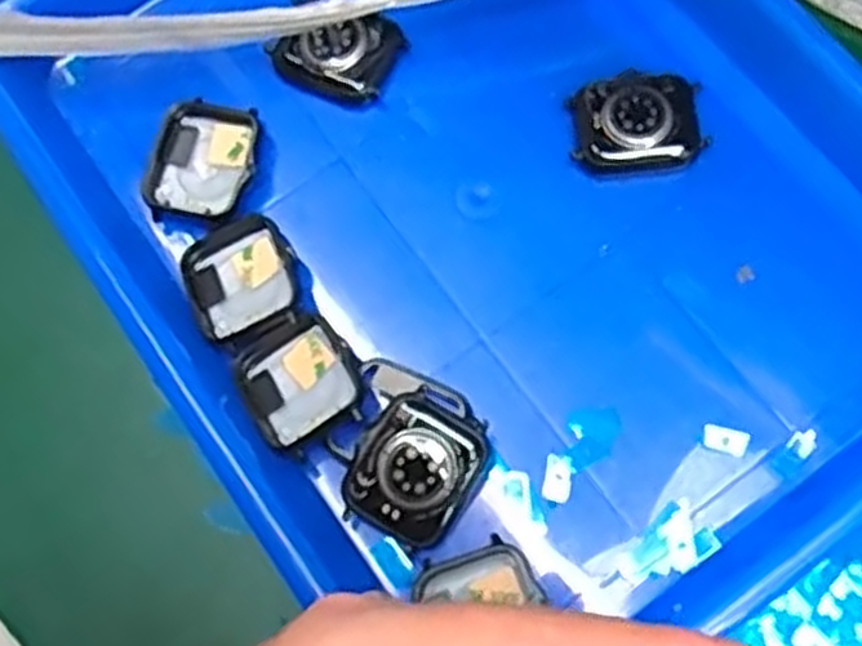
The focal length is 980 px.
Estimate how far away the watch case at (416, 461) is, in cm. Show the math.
Opposite edges: (470, 414), (393, 538)
Real size ≈ 4.7 cm
Apparent size = √((470 - 393)² + (538 - 414)²) = 146 px
Depth = focal length × real size / apparent size = 980 × 4.7 / 146 = 31.5 cm
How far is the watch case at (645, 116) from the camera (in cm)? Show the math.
Opposite edges: (573, 140), (707, 141)
Real size ≈ 4.8 cm
Apparent size = √((707 - 573)² + (141 - 140)²) = 134 px
Depth = focal length × real size / apparent size = 980 × 4.8 / 134 = 35.1 cm
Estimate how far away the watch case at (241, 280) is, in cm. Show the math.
Opposite edges: (190, 303), (294, 254)
Real size ≈ 4.0 cm
Apparent size = √((294 - 190)² + (303 - 254)²) = 115 px
Depth = focal length × real size / apparent size = 980 × 4.0 / 115 = 34.1 cm
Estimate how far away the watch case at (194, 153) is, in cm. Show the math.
Opposite edges: (214, 104), (190, 218)
Real size ≈ 4.2 cm
Apparent size = √((214 - 190)² + (218 - 104)²) = 116 px
Depth = focal length × real size / apparent size = 980 × 4.2 / 116 = 35.5 cm
